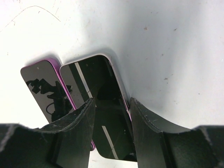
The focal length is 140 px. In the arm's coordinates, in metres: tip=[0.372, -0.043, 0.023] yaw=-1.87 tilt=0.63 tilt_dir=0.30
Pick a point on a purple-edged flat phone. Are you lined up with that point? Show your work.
Purple-edged flat phone: at (44, 85)
Spot straight below the gripper: (112, 100)
Error right in the image ≈ -0.098 m
Error up in the image ≈ 0.003 m
Image right, in the arm's axes = (cos(yaw), sin(yaw)) = (cos(-1.87), sin(-1.87)) = (-0.295, -0.956)
Image up, in the arm's axes = (-sin(yaw), cos(yaw)) = (0.956, -0.295)
Move = error right × image right + error up × image up = -0.098 × (-0.295, -0.956) + 0.003 × (0.956, -0.295) = (0.032, 0.093) m
Target = tip + move = (0.372, -0.043) + (0.032, 0.093) = (0.404, 0.050) m
Length of the move = √(0.032² + 0.093²) = 0.098 m
Lined up (within 0.02 m)? 0.098 ≥ 0.02, so no
